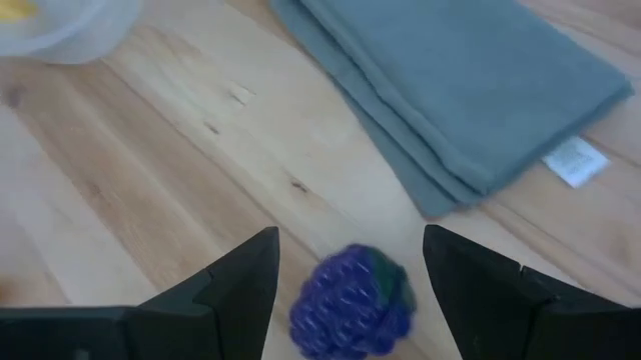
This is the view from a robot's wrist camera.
**Question:** Tell me if the small purple-blue toy berry is up or down from the folded grey cloth at x=471, y=91 in this photo.
**Answer:** down

**Question:** Tell me: right or left, which direction moves the gripper toward the folded grey cloth at x=471, y=91?
**Answer:** right

**Question:** Which direction, right or left, would a robot push the folded grey cloth at x=471, y=91 to get it to the small purple-blue toy berry?
**Answer:** left

